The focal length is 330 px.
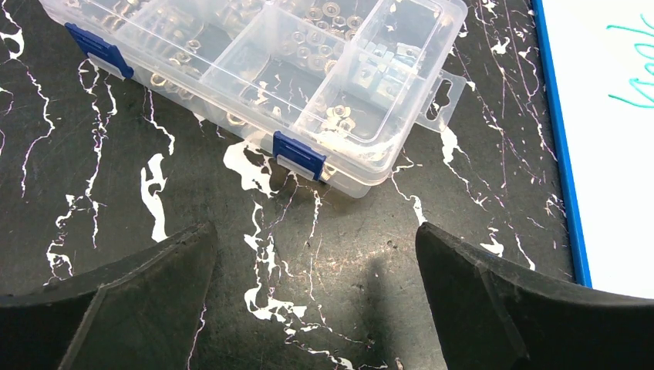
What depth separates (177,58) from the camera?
0.162 m

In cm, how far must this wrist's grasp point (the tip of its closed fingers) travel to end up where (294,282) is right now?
3.9

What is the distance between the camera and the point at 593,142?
0.223m

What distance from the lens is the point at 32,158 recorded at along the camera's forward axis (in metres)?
0.179

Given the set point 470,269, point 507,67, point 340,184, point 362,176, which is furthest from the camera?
point 507,67

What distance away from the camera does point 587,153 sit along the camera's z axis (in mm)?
219

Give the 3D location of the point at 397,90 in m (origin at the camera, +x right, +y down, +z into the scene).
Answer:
(0.039, -0.050, 0.169)

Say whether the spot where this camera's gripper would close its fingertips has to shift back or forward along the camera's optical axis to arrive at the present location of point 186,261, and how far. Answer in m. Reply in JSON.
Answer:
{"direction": "back", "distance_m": 0.034}

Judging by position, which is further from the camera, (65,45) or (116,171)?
(65,45)

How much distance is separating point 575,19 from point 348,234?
10.47 inches

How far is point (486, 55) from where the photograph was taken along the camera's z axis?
0.245 metres

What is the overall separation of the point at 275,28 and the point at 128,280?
16.2 cm

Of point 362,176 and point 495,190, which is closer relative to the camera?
point 362,176

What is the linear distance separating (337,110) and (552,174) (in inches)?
6.01

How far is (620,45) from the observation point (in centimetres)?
26.2

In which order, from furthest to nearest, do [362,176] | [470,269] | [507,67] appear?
[507,67]
[362,176]
[470,269]

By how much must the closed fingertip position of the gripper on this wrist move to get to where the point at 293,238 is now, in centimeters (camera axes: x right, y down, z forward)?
(-1.2, 0.9, 3.0)

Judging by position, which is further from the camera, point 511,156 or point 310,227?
point 511,156

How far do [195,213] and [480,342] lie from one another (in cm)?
14.4

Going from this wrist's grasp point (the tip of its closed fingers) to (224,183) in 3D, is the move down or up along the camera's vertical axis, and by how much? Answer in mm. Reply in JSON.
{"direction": "up", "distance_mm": 21}

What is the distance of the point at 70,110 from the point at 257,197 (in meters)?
0.122

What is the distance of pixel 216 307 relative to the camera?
162mm

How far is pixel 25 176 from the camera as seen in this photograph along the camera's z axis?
175 millimetres

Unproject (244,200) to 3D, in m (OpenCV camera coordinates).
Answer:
(-0.042, 0.007, 0.184)

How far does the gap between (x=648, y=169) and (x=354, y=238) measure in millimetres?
207

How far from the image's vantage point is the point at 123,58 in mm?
171

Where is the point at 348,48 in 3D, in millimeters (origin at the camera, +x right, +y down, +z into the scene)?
(15, -75, 177)
